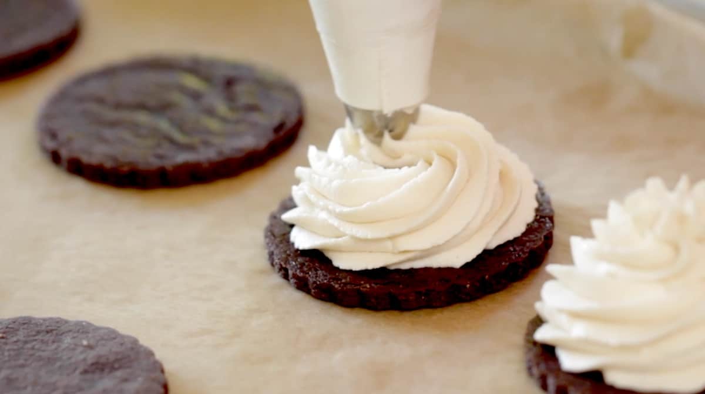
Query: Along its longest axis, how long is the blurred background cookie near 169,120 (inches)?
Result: 2.8 in
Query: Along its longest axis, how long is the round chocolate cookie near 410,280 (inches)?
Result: 2.2 in
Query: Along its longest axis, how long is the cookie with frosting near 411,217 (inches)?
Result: 2.5 in
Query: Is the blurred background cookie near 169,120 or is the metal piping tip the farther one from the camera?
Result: the blurred background cookie
